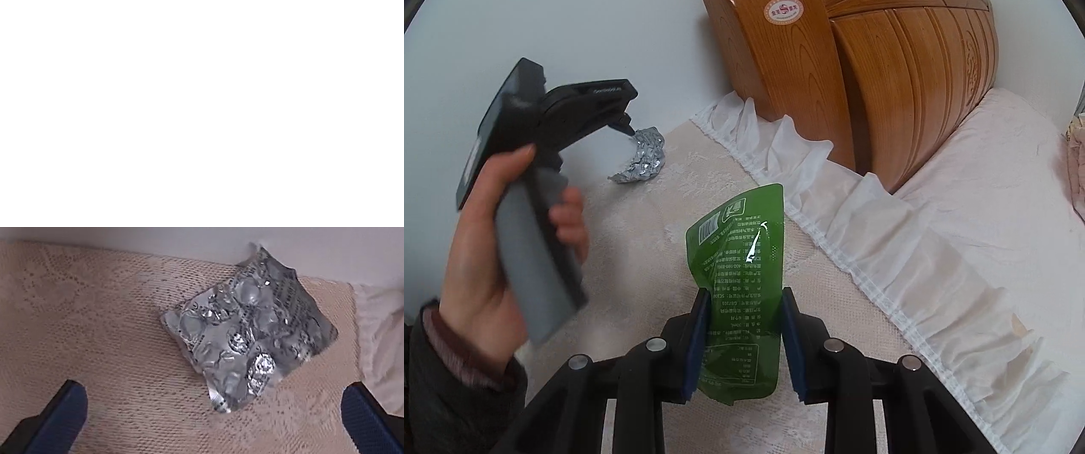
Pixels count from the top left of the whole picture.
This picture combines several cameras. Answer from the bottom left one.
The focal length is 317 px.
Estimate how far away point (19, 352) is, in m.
0.150
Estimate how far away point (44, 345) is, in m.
0.156
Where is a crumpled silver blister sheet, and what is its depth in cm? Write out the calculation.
Pixel: (250, 327)
Edges: (192, 366), (305, 289)
Span in the image = sqrt((305 - 192)^2 + (366 - 289)^2) = 137 px
Real span ≈ 7.6 cm
Distance = focal length * real span / span in the image = 317 * 7.6 / 137 = 17.6 cm
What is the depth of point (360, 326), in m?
0.219
